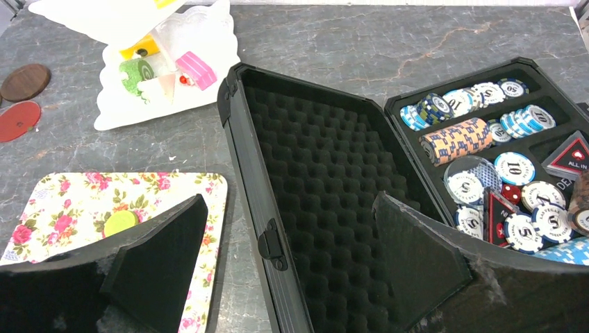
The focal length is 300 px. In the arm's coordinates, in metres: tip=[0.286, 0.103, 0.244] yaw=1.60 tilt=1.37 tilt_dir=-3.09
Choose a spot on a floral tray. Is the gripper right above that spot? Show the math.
Floral tray: at (74, 200)
Where the gripper would land: (304, 241)
Gap right in the picture ≈ -0.348 m
Gap up in the picture ≈ 0.105 m
Picture right, in the arm's axes = (cos(yaw), sin(yaw)) = (cos(1.60), sin(1.60)) = (-0.029, 1.000)
Picture up, in the arm's axes = (-sin(yaw), cos(yaw)) = (-1.000, -0.029)
Move = gap right * picture right + gap up * picture up = -0.348 * (-0.029, 1.000) + 0.105 * (-1.000, -0.029) = (-0.095, -0.351) m
Target = tip + move = (0.286, 0.103) + (-0.095, -0.351) = (0.191, -0.248) m
Length of the move = sqrt((-0.095)^2 + (-0.351)^2) = 0.364 m
Lined up (within 0.02 m)? 0.364 >= 0.02, so no
